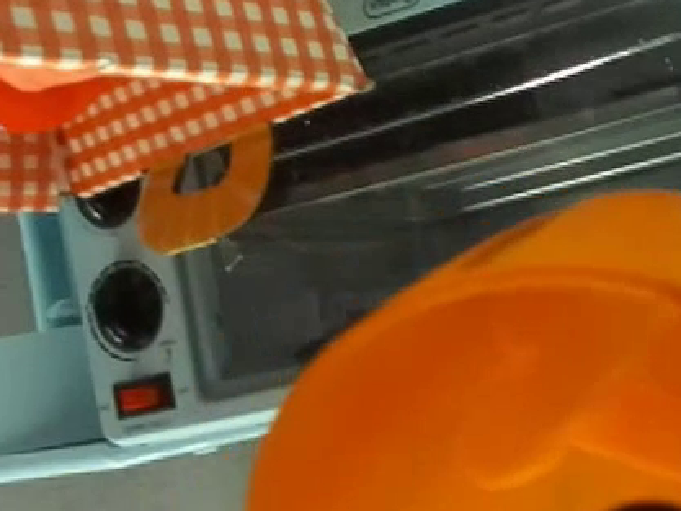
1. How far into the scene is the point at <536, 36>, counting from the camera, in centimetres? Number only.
47.5
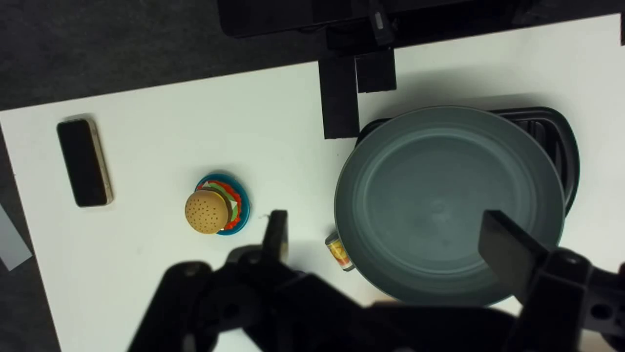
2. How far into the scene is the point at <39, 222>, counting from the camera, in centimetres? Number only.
69.4
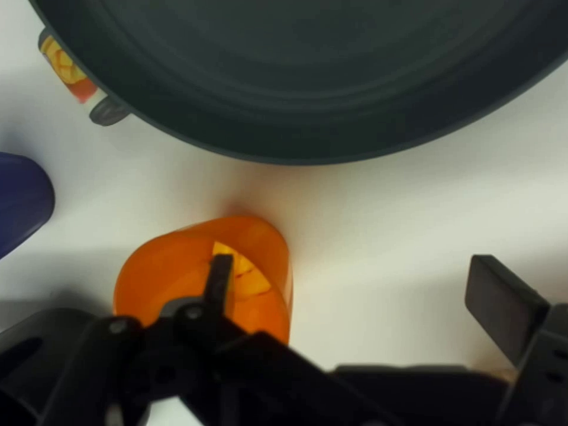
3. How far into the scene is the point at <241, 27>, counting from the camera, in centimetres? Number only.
20.3
